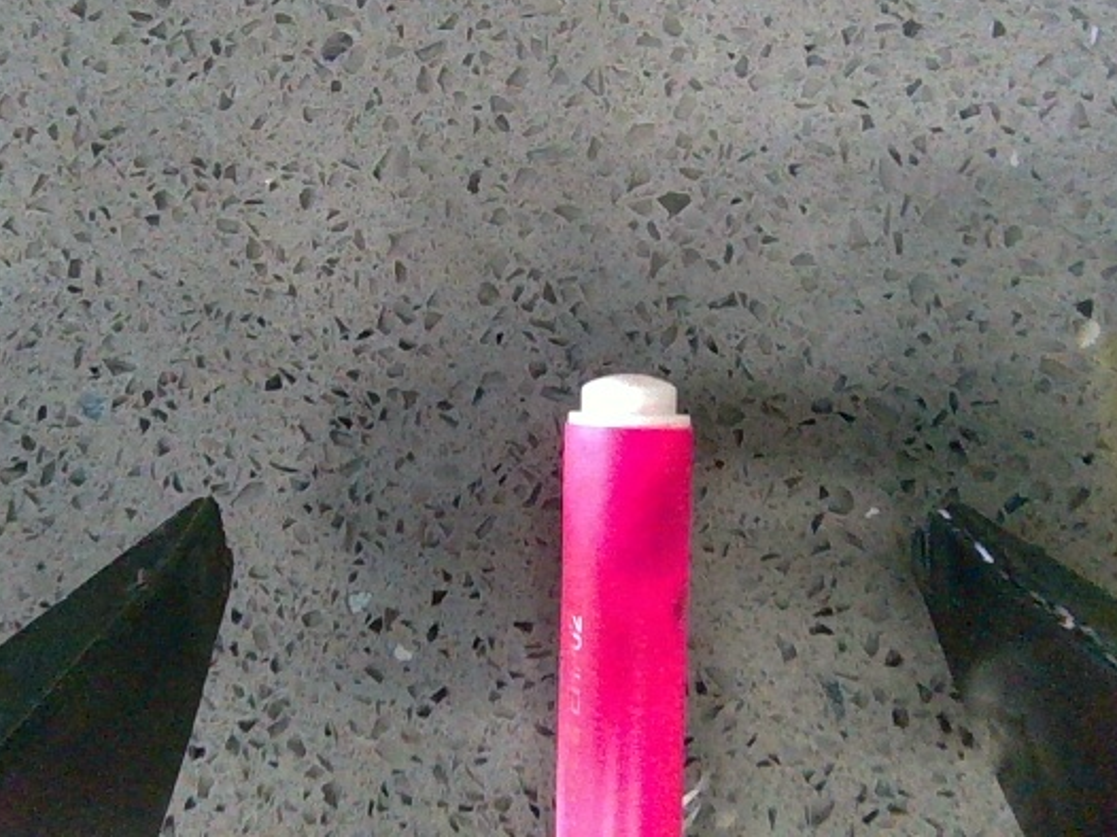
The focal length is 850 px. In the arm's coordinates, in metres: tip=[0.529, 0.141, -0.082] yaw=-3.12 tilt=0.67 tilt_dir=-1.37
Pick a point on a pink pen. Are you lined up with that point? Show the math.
Pink pen: at (627, 670)
Going straight down, the gripper lands at: (555, 527)
Offset right in the image ~ 0.009 m
Offset up in the image ~ -0.015 m
Image right, in the arm's axes = (cos(yaw), sin(yaw)) = (cos(-3.12), sin(-3.12)) = (-1.000, -0.022)
Image up, in the arm's axes = (-sin(yaw), cos(yaw)) = (0.022, -1.000)
Move = offset right * image right + offset up * image up = 0.009 * (-1.000, -0.022) + (-0.015) * (0.022, -1.000) = (-0.009, 0.015) m
Goal = tip + move = (0.529, 0.141) + (-0.009, 0.015) = (0.520, 0.156) m
Length of the move = sqrt((-0.009)**2 + 0.015**2) = 0.017 m
Lined up (within 0.02 m)? 0.017 < 0.02, so yes
